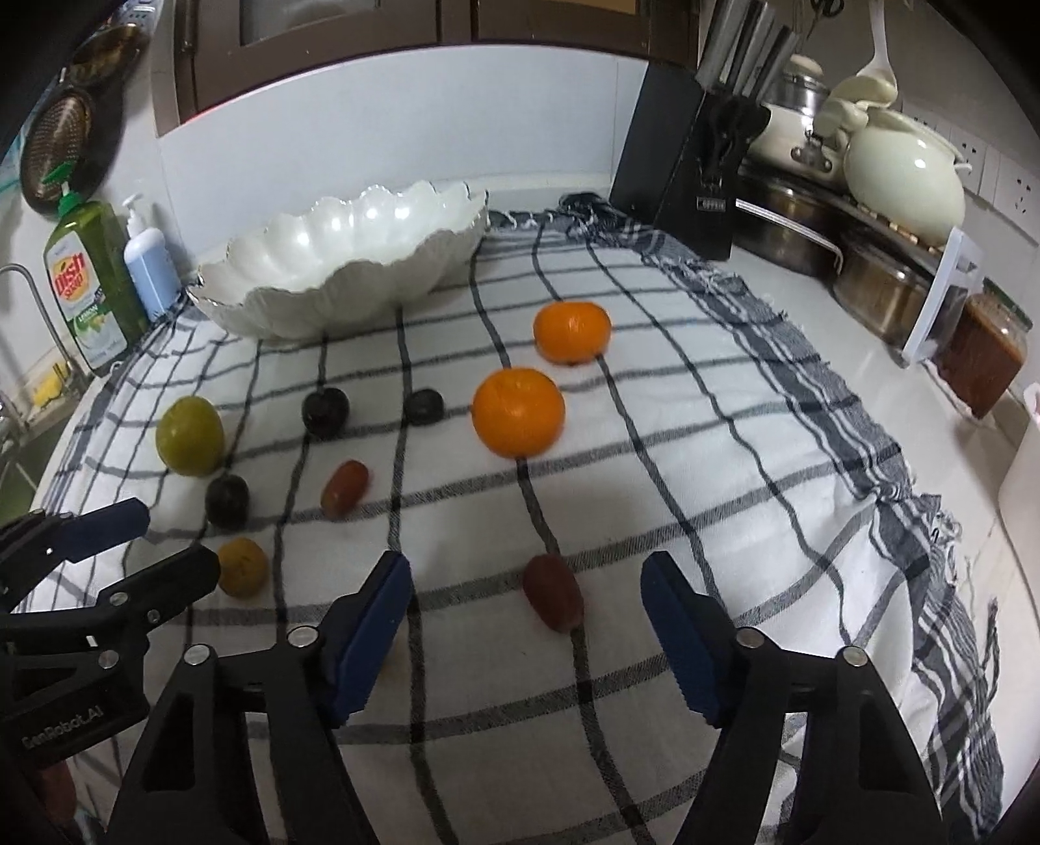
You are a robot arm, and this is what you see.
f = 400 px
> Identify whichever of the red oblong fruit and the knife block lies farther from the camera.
the knife block
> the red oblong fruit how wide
1.9 cm
